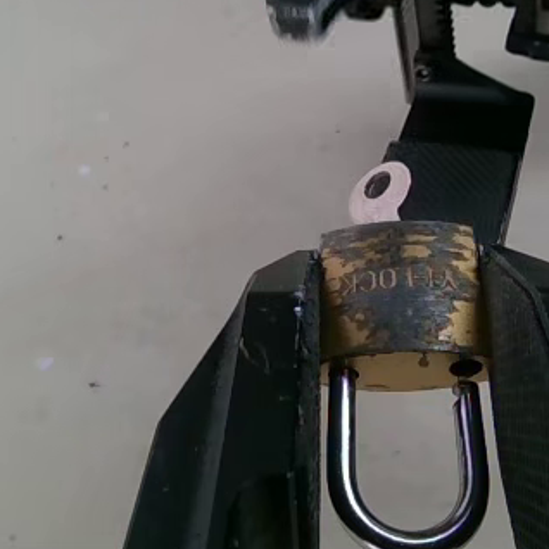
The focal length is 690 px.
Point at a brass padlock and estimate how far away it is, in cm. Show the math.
Location: (401, 283)
Edge pixels: (404, 221), (404, 391)
Size in the image = 391 − 221 = 170 px
Real size ≈ 2.5 cm
Distance = focal length × real size ÷ size in the image = 690 × 2.5 ÷ 170 = 10.1 cm
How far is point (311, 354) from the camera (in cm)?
7.8
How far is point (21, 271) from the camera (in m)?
0.24
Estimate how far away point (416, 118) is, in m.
0.15
